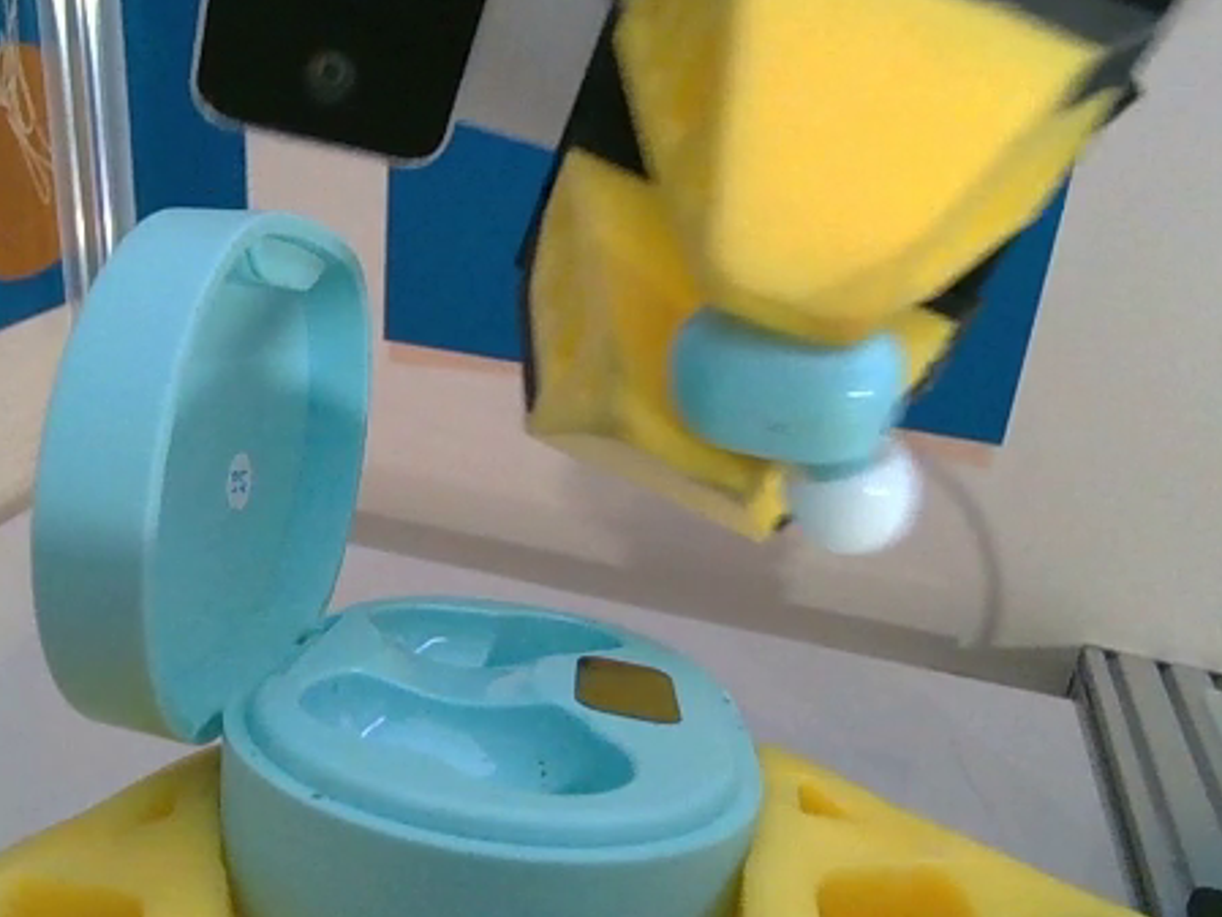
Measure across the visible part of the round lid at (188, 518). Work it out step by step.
Actual size: about 4.1 cm
Endpoints: (146, 731), (250, 214)
Apparent size = sqrt((250 - 146)^2 + (731 - 214)^2) = 527 px
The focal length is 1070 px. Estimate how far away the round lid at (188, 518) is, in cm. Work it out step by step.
Distance = focal length * actual size / apparent size = 1070 * 4.1 / 527 = 8.3 cm
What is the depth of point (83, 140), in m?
0.781
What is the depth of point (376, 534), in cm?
81.7
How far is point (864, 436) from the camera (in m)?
0.094
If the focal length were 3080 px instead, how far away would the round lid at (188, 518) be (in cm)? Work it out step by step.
Distance = focal length * actual size / apparent size = 3080 * 4.1 / 527 = 24.0 cm
